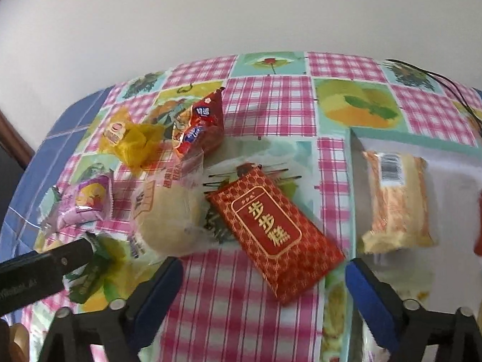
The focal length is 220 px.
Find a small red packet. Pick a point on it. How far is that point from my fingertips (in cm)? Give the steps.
Where the fingertips would meet: pixel (263, 257), depth ≈ 12.9 cm
Small red packet: pixel (293, 255), depth ≈ 15.9 cm
Forward = object depth - fingertip depth = 15.9 - 12.9 = 3.0 cm
Right of the fingertips ≈ 2.2 cm
Down from the fingertips ≈ 0.7 cm
Distance = √(forward² + right² + down²) = √(3.0² + 2.2² + 0.7²) = 3.8 cm
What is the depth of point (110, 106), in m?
0.341
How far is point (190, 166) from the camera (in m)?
0.175
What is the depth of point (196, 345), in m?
0.139
